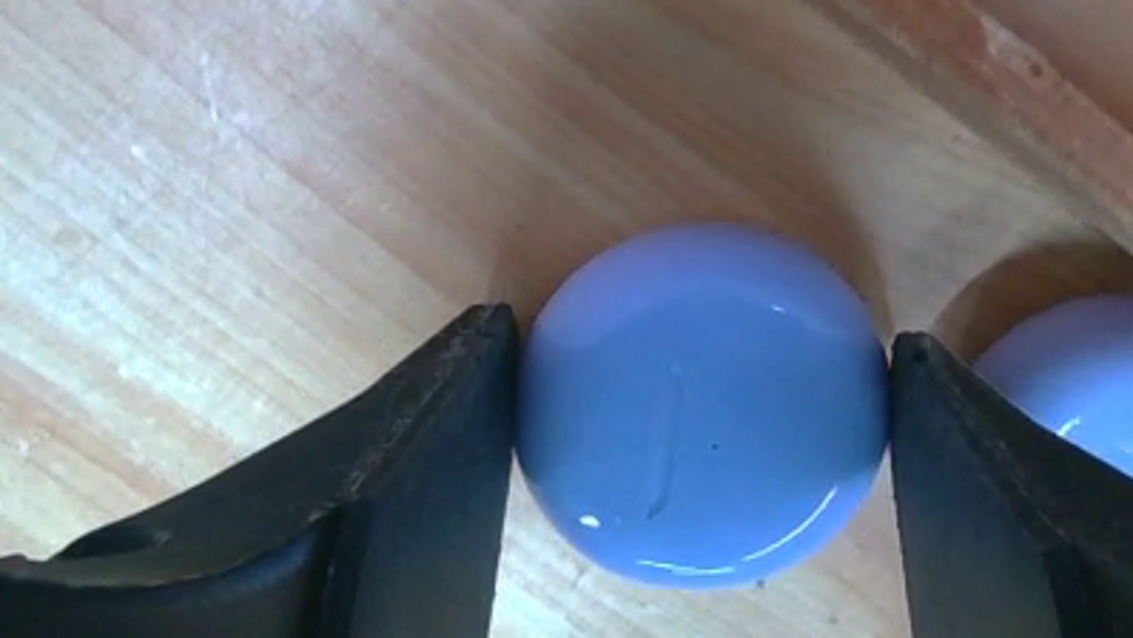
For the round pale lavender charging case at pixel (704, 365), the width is five centimetres.
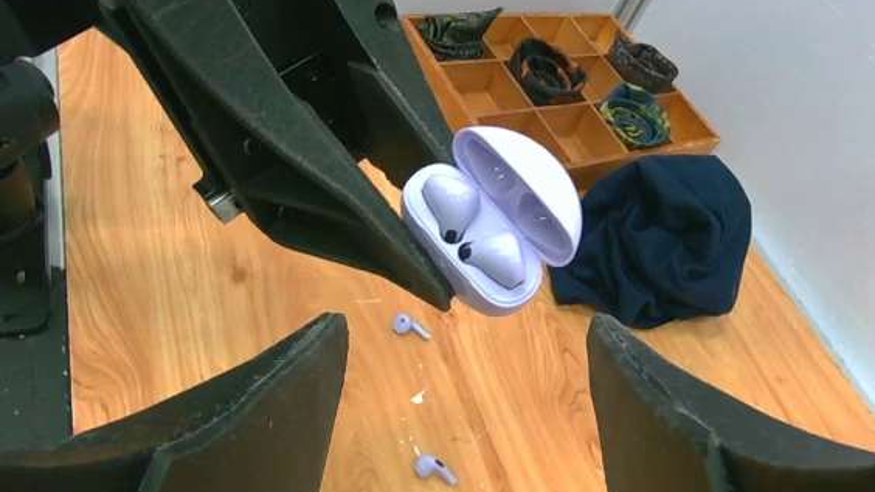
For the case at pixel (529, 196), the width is four centimetres.
